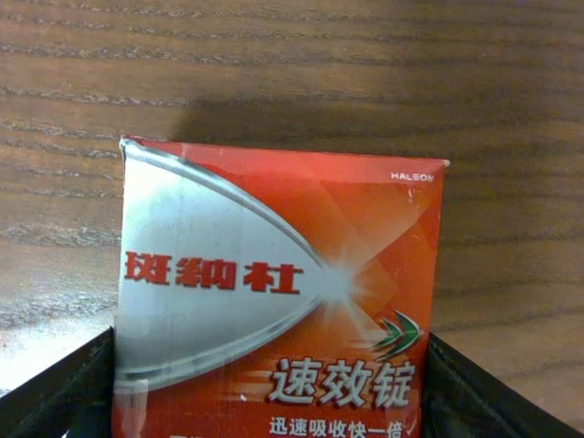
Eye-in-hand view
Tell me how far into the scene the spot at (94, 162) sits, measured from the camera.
About 11 centimeters
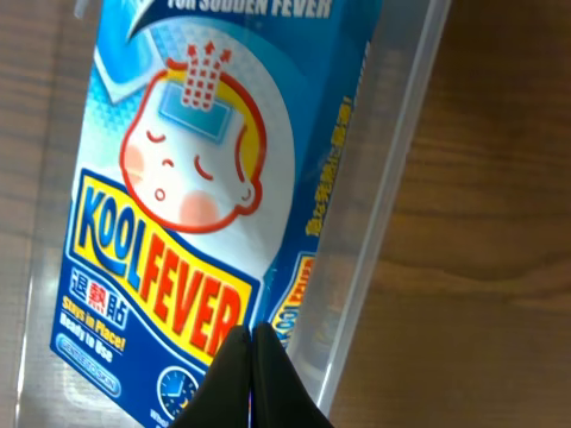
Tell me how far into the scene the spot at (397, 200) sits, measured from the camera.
About 22 centimeters
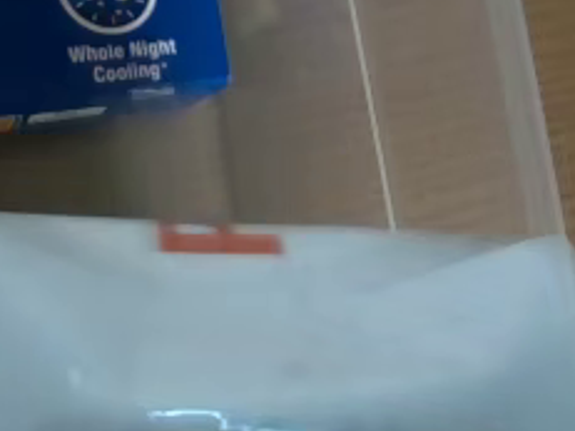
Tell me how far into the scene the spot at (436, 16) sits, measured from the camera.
About 23 centimeters
